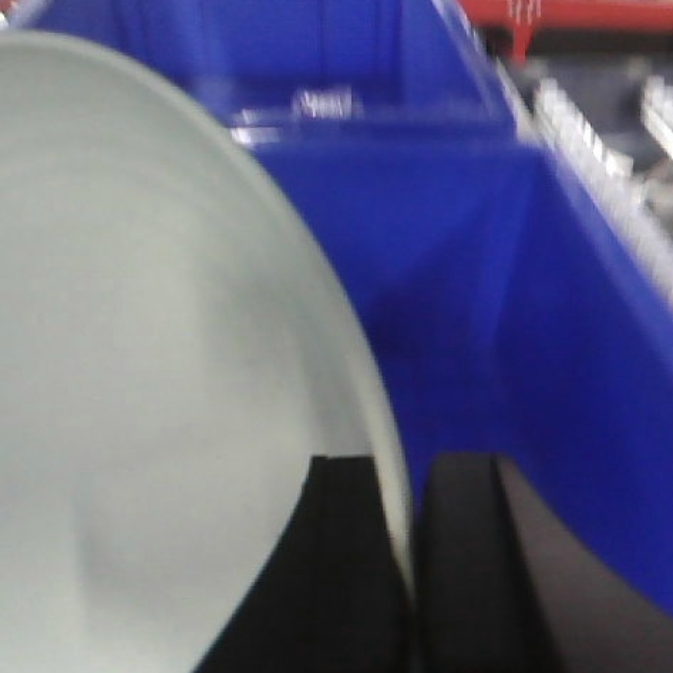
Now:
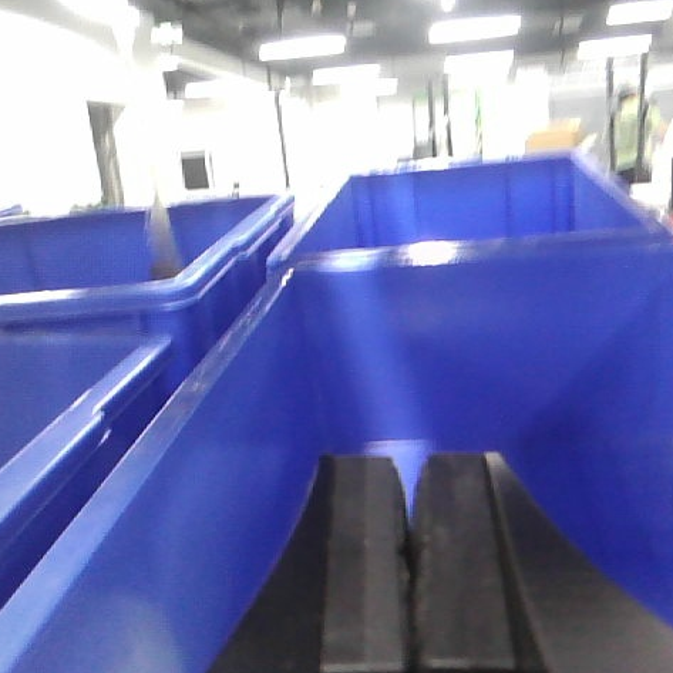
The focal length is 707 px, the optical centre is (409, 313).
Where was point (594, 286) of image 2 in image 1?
[414, 192]
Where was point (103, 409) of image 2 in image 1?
out of view
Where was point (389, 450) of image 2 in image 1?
[147, 383]
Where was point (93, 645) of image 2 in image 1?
out of view
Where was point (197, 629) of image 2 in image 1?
out of view
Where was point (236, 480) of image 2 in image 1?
out of view
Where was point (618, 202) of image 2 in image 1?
[453, 42]
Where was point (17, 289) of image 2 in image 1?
out of view
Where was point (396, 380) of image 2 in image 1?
hidden
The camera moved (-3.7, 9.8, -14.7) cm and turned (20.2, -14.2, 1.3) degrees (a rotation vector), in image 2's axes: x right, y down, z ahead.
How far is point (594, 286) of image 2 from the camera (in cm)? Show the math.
Same point in image 1: (414, 192)
Lens distortion: small
Corrected for the turn = (414, 192) rotated by (-20.2, 14.2, -1.3) degrees = (595, 443)
Shift in y = 443 − 286 = 157 px
Pixels from centre = 443 − 313 = 130 px
Depth = (focal length × move down − pixels from centre × move ahead) ÷ shift = (707 × 9.8 − 130 × (-14.7)) ÷ 157 = (6928.6 − (-1911)) ÷ 157 = 8839.6 ÷ 157 = 56.3 cm
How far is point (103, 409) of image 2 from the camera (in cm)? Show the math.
Same point in image 1: out of view, so can't triangulate
Depth ≈ 38.9 cm
